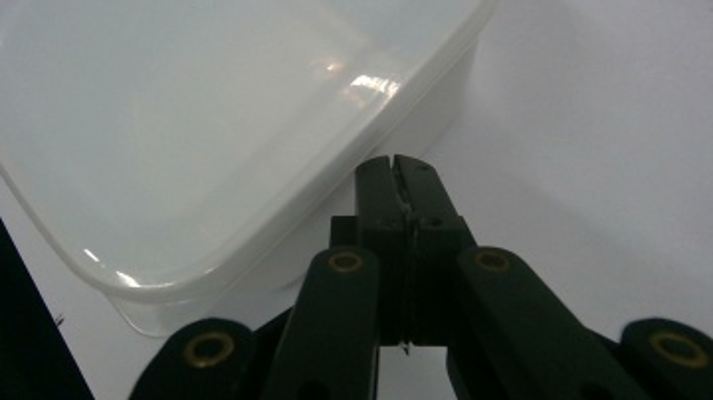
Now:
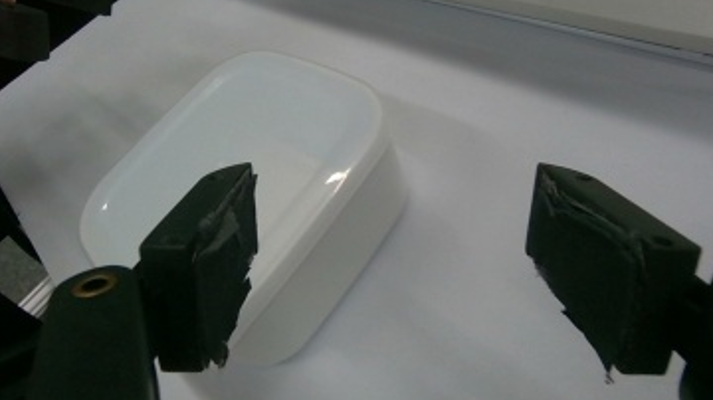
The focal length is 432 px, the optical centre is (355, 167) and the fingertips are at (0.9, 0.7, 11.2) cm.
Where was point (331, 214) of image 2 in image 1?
[370, 142]
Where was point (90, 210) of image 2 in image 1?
out of view
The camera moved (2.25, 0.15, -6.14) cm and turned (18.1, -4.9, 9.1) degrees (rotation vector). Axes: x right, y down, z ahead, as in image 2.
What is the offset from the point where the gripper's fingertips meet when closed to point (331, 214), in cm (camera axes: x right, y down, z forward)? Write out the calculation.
In image 1: (370, 142)
Lens distortion: small
Without the rotation = (370, 142) rotated by (-18.1, 4.9, -9.1) degrees = (415, 276)
Disparity in x = 415 - 331 = 84 px
Pixels from centre = 415 - 355 = 60 px
Depth = (focal length · move right - pixels from centre · move ahead) / disparity = (432 · 2.25 - 60 · (-6.14)) / 84 = (972 - (-368.4)) / 84 = 1340.4 / 84 = 16.0 cm
Right of the camera = (x - centre x) · depth / focal length = (331 - 355) · 16.0 / 432 = -0.9 cm
Down from the camera = (y - centre y) · depth / focal length = (214 - 167) · 16.0 / 432 = 1.7 cm
Offset = (right, down, depth) - fingertips = (-0.9, 1.7, 16.0) - (0.9, 0.7, 11.2) = (-1.8, 1.0, 4.8) cm
Is that point where the fingertips would close? no
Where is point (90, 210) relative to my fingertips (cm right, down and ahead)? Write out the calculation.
In image 1: out of view, so can't triangulate
Estimated depth ≈ 18.8 cm
Right of the camera ≈ -11.7 cm
Down from the camera ≈ 1.9 cm
Offset = (right, down, depth) - fingertips = (-11.7, 1.9, 18.8) - (0.9, 0.7, 11.2) = (-12.6, 1.2, 7.6) cm
Is that point where the fingertips would close? no
